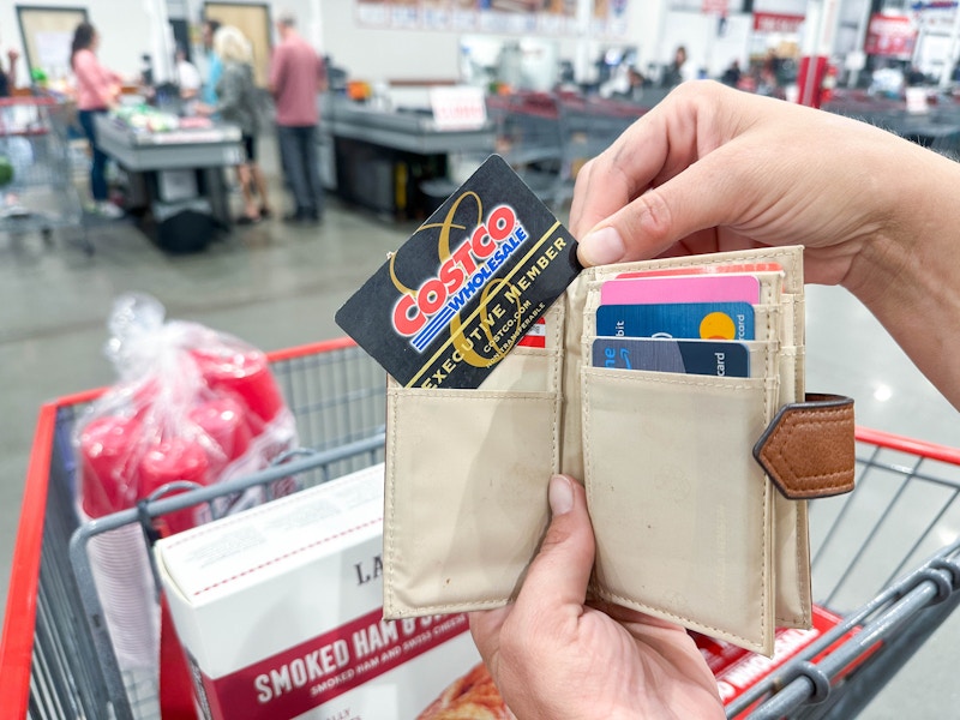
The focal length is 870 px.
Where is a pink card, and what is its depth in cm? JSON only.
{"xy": [682, 289], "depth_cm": 43.1}
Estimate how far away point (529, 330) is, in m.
0.500
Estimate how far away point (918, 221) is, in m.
0.566
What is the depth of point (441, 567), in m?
0.494
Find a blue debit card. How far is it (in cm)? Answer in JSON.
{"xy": [677, 321], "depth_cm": 43.6}
